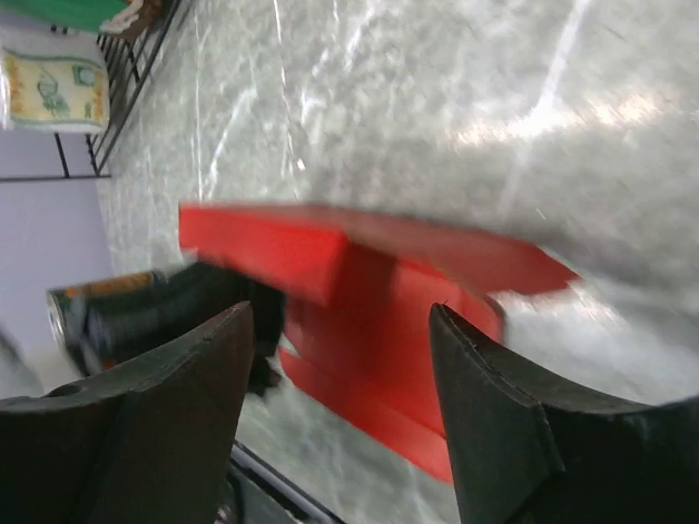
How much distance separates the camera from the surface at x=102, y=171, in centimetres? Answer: I'd estimate 61 centimetres.
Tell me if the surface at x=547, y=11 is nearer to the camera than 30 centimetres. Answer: yes
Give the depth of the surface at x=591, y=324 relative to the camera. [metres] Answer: I'd estimate 0.16 metres.
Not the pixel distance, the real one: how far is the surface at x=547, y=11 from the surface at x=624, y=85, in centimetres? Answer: About 4 centimetres, straight-line.
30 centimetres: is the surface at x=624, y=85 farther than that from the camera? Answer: no
